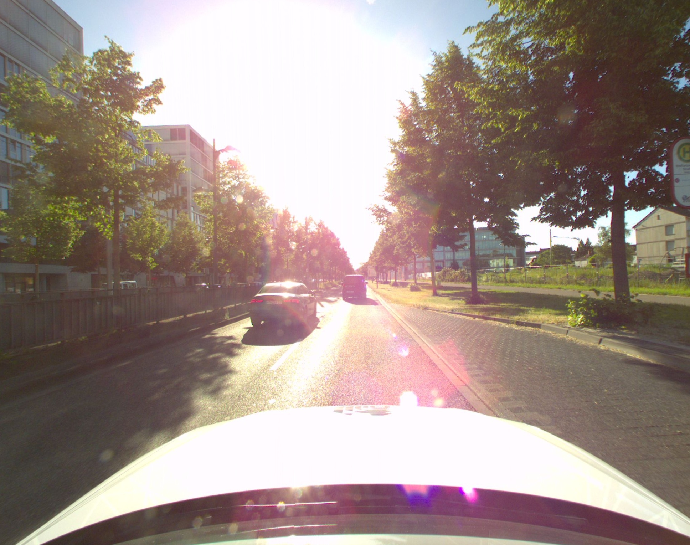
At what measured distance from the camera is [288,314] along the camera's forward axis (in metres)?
9.99

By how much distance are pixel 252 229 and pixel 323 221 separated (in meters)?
39.7

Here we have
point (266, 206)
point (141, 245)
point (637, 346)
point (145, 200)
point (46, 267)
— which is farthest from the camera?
point (46, 267)

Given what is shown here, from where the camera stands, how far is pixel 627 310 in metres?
7.14

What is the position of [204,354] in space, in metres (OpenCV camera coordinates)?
(-2.94, 1.70, 7.37)

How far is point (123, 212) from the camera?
8.20m

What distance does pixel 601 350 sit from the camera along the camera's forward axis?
6.04 m

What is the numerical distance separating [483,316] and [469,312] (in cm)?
135

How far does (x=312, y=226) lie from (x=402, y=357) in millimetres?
42186

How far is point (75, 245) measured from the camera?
20.5 meters

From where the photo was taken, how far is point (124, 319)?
781 centimetres

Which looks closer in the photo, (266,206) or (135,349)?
(135,349)

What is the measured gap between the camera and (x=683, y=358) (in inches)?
188

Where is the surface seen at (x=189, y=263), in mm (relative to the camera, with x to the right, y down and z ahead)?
(-25476, -1436, 57896)

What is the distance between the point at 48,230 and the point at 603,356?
24.2 m

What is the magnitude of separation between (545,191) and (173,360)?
31.1ft

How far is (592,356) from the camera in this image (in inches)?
226

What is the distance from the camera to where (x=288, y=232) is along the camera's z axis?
27088mm

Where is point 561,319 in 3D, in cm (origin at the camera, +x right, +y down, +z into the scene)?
(584, 125, 908)

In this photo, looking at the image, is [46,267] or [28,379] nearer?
[28,379]

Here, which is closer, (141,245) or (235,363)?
(235,363)

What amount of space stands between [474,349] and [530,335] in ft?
6.04

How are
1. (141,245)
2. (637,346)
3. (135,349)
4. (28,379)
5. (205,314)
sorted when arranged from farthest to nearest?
(141,245)
(205,314)
(135,349)
(637,346)
(28,379)
